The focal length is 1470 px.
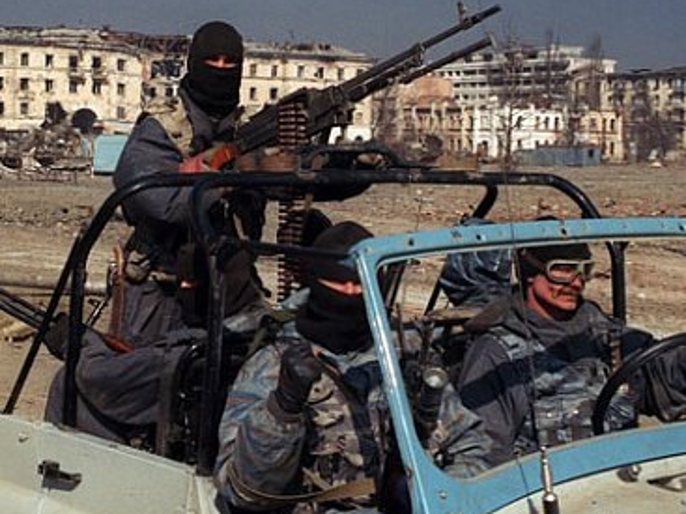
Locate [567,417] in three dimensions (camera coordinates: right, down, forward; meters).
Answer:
(0.63, 0.45, 4.16)

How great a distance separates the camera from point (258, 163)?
4751mm

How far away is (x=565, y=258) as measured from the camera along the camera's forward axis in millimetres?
4177

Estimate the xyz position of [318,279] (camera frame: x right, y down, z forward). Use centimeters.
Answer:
(-6, 6, 380)

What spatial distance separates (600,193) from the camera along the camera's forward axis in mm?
38160

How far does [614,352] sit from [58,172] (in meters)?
55.0

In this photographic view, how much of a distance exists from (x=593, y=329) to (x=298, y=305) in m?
0.92

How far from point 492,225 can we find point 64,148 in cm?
7004

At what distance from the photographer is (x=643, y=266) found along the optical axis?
1822 cm

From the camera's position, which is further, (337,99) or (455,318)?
(337,99)

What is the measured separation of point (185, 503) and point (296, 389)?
56 cm

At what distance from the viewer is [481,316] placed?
4309mm

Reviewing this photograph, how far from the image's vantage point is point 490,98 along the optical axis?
50.2 metres

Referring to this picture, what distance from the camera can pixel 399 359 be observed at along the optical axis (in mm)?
3451

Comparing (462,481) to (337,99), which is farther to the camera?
(337,99)

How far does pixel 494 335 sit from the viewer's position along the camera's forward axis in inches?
167

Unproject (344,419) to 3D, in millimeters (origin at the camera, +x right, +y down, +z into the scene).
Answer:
(4, 416, 3787)

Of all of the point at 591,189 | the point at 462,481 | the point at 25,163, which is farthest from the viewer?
the point at 25,163

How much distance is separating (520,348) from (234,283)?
0.85 metres

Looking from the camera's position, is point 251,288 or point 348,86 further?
point 348,86

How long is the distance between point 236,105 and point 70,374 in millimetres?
1500

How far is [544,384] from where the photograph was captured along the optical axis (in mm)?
4244

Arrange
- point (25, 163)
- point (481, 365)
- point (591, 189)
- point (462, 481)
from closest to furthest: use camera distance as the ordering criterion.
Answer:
point (462, 481), point (481, 365), point (591, 189), point (25, 163)
